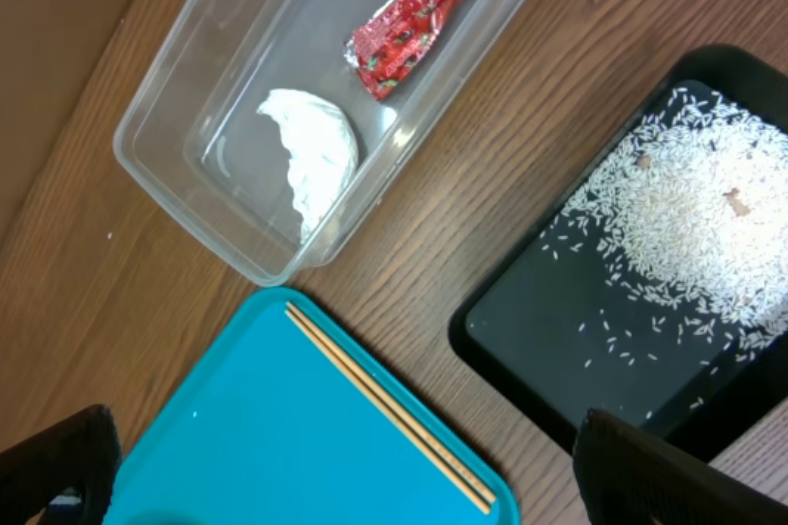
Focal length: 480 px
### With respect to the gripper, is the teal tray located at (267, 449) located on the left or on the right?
left

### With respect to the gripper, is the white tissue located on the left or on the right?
left

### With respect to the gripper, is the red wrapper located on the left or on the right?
right

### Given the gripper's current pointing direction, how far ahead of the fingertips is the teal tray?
10.5 inches

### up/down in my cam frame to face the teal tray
down

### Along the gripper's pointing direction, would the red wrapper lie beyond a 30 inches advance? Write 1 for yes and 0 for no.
0

